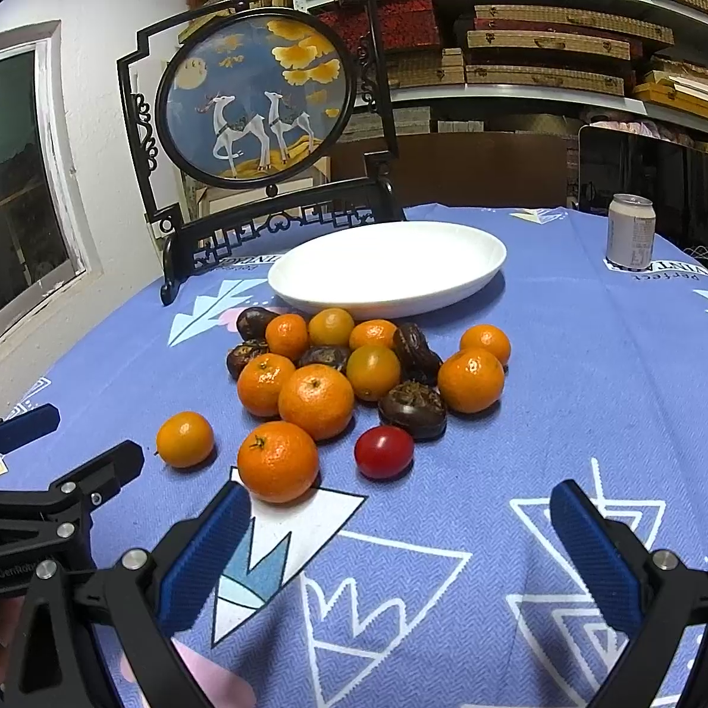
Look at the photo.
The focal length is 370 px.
[request] closest to cam between the red cherry tomato seen at (384,450) and the white plate seen at (381,269)?
[reply] the red cherry tomato
[request] Find the true width of the red cherry tomato seen at (384,450).
[reply] about 0.031 metres
[request] What's farther from the viewpoint: the orange seen at (278,463) or the drink can seen at (632,218)?
[reply] the drink can
[request] how far the red cherry tomato seen at (384,450) from the white plate seen at (381,269)
[reply] about 0.280 metres
